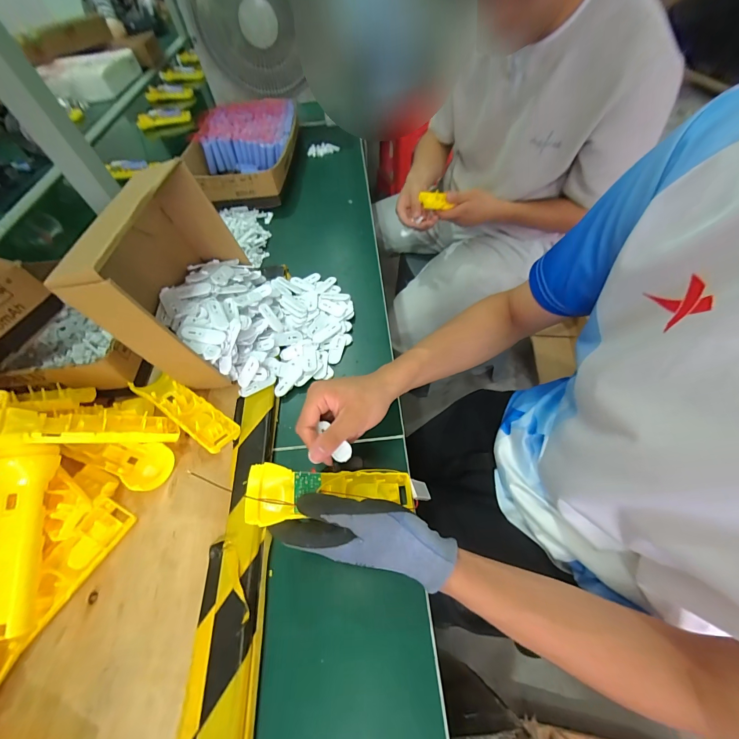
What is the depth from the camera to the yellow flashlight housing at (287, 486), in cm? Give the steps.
Edges: (245, 494), (412, 494)
Real size across the view ≈ 16.5 cm
Apparent size = 412 - 245 = 167 px
Focal length ≈ 330 px
Distance from the camera = focal length · real size / apparent size = 330 · 16.5 / 167 = 32.6 cm
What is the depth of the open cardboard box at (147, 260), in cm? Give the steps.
Edges: (70, 249), (230, 385)
Real size across the view ≈ 26.3 cm
Apparent size = √((230 - 70)² + (385 - 249)²) = 210 px
Distance from the camera = focal length · real size / apparent size = 330 · 26.3 / 210 = 41.3 cm
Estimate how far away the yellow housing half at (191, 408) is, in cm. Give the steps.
Edges: (130, 384), (217, 453)
Real size across the view ≈ 13.9 cm
Apparent size = √((217 - 130)² + (453 - 384)²) = 111 px
Distance from the camera = focal length · real size / apparent size = 330 · 13.9 / 111 = 41.3 cm
